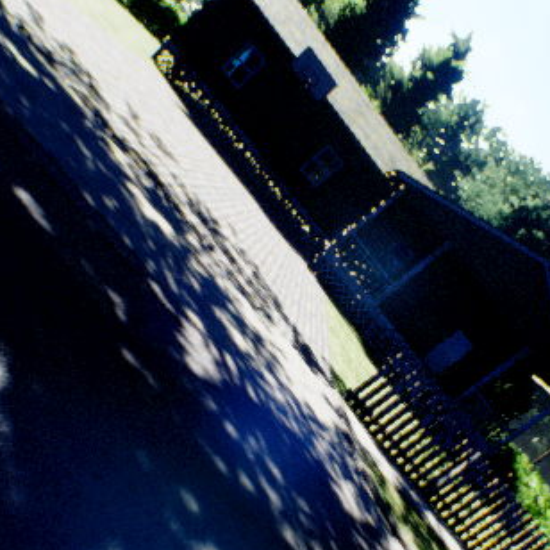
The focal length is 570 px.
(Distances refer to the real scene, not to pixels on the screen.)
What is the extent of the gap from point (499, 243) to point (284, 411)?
51.7ft

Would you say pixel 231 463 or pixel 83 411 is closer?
pixel 83 411

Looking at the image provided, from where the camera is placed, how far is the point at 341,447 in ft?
23.6

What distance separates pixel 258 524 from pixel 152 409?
44.2 inches

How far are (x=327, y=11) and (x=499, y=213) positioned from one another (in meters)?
26.4

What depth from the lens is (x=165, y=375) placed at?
4.49 meters

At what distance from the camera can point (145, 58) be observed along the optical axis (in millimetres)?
23003

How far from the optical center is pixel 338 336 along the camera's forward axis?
1485 centimetres

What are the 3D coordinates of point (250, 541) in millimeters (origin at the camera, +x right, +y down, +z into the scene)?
(-160, 1818, 3722)

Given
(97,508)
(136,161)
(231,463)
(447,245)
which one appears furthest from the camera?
(447,245)

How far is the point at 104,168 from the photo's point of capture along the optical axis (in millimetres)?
7040

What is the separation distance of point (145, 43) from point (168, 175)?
1997 cm

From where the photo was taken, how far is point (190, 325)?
19.0ft

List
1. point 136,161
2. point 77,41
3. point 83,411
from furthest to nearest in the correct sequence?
point 77,41
point 136,161
point 83,411

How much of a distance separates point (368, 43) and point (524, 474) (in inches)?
1732

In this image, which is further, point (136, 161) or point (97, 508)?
point (136, 161)

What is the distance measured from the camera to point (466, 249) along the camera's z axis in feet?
65.2

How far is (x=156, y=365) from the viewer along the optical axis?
14.8ft

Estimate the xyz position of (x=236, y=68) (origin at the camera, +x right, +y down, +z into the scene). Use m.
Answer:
(-1.97, -11.42, 34.27)

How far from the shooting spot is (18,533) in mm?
2333

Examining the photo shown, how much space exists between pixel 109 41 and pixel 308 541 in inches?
619

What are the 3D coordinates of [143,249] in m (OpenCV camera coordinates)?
(-1.36, -0.24, 6.28)

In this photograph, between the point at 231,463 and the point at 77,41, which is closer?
the point at 231,463
